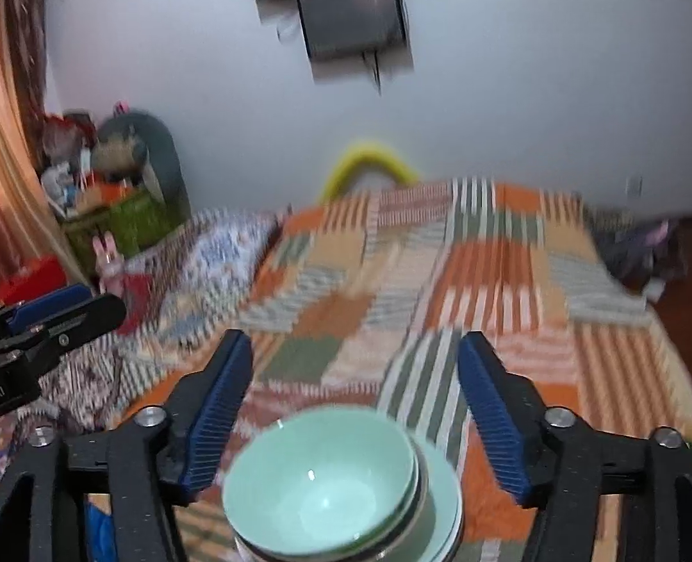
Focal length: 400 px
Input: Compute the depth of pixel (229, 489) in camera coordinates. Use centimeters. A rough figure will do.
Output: Approx. 26 centimeters.
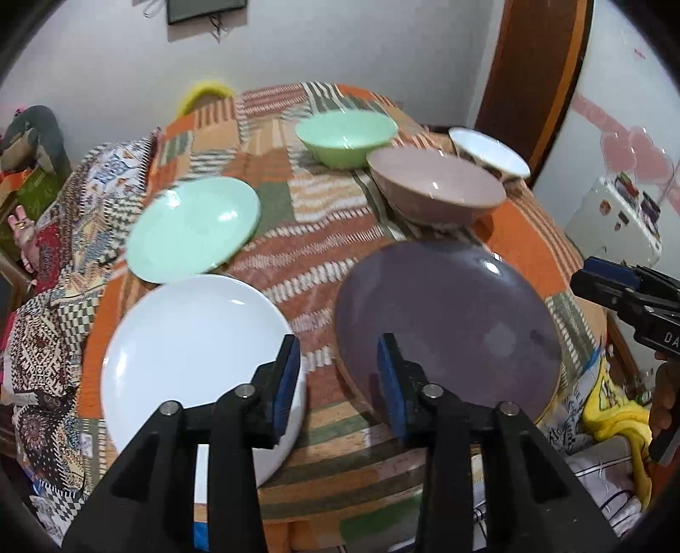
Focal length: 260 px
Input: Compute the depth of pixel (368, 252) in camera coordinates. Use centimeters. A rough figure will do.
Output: Approx. 23 centimeters.
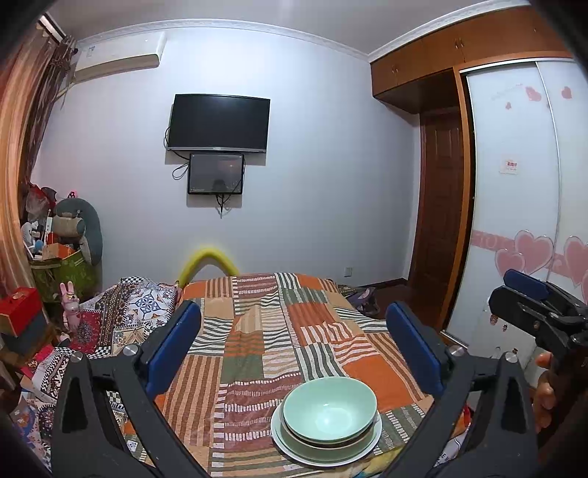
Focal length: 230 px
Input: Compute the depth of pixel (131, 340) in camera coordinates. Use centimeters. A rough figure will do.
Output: Approx. 58 centimeters.
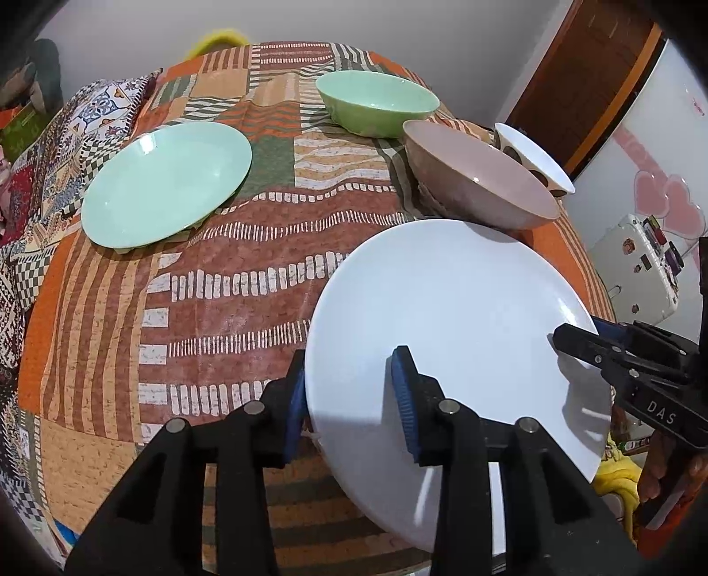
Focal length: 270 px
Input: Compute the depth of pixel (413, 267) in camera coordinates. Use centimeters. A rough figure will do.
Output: Approx. 15 centimeters.
